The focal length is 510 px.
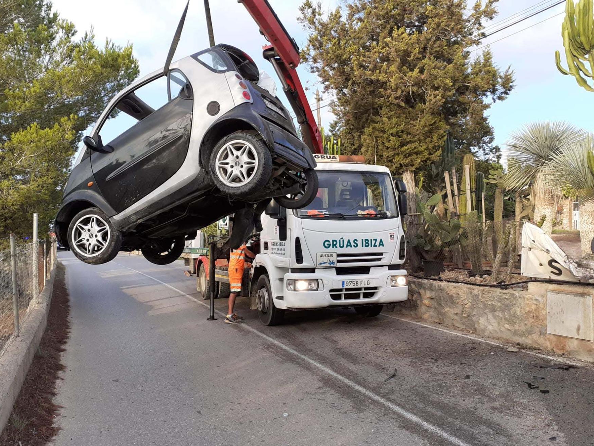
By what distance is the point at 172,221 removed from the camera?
5328mm

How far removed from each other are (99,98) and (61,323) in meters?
6.57

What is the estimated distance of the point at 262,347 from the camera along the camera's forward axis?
735 centimetres

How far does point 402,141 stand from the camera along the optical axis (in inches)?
570

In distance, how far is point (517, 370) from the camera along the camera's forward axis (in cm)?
584

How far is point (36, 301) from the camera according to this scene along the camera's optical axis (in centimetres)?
988

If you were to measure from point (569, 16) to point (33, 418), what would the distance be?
8.46m

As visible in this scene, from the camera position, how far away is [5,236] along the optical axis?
13.1 metres

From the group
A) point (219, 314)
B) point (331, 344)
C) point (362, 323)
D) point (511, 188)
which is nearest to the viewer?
point (331, 344)

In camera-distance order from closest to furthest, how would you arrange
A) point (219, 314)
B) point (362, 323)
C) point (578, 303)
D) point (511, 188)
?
point (578, 303) < point (362, 323) < point (219, 314) < point (511, 188)

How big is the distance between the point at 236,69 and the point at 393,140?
400 inches

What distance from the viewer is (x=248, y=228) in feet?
20.6

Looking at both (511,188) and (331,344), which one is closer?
(331,344)

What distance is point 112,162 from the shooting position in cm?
520

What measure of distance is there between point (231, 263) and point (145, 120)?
4.51 meters

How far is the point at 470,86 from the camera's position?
14.8 metres

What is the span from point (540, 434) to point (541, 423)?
0.85 feet

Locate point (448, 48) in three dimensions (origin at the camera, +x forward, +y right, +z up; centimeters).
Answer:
(1453, 434, 500)

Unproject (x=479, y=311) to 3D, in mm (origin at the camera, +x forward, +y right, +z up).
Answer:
(7686, 2766, -1334)

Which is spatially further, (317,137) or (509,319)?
(317,137)

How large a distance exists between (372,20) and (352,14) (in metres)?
0.79

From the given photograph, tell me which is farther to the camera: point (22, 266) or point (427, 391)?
point (22, 266)

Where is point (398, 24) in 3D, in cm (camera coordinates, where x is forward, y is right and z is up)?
(1498, 301, 588)
